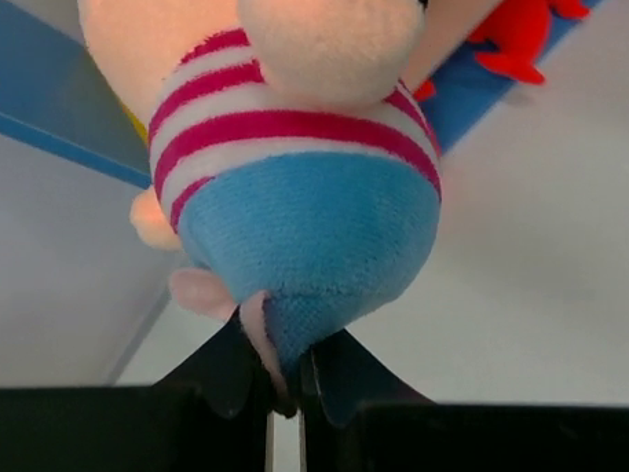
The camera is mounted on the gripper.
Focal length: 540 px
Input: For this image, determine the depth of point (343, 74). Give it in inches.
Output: 3.6 inches
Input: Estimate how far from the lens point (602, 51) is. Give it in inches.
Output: 20.6 inches
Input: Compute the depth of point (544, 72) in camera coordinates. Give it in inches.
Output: 21.5 inches
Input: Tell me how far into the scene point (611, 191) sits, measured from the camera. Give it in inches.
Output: 19.4 inches
